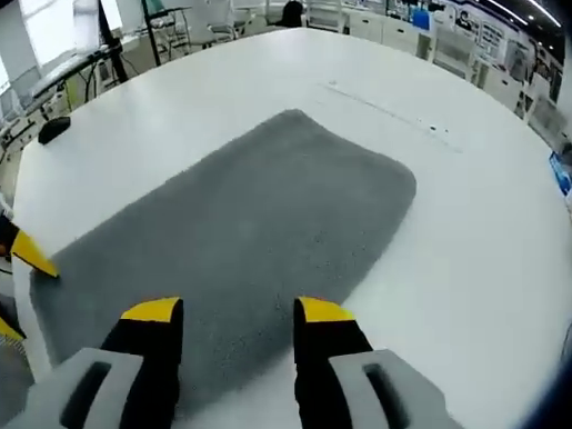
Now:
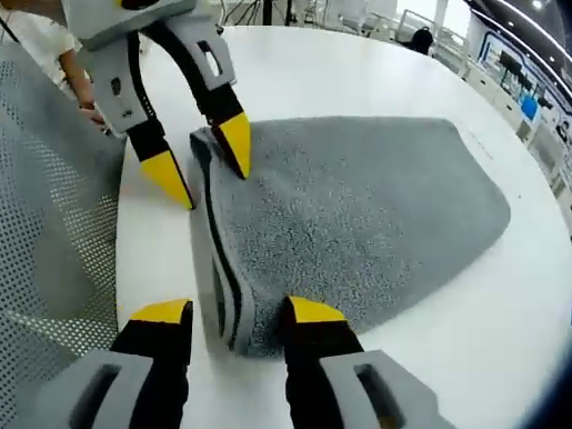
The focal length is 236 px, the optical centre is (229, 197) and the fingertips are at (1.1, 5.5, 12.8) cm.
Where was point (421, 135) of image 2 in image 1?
[257, 150]
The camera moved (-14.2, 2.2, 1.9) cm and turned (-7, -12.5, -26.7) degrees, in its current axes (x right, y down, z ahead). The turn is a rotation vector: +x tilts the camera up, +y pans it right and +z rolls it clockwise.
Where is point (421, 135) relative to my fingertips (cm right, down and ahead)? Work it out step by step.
Match in image 1: (257, 150)
Lens distortion: too large to triangulate
Estimated depth ≈ 20.3 cm
Right of the camera ≈ 22.8 cm
Down from the camera ≈ -7.4 cm
Offset = (right, down, depth) - fingertips = (22.8, -7.4, 20.3) - (1.1, 5.5, 12.8) = (21.7, -12.9, 7.5) cm
Between the fingers? no
